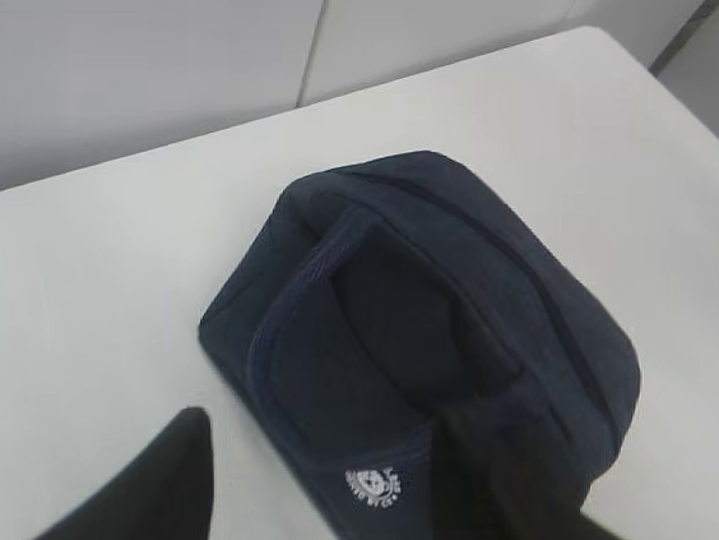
[INFO] the bag @ column 426, row 370 left-right relation to gripper: right
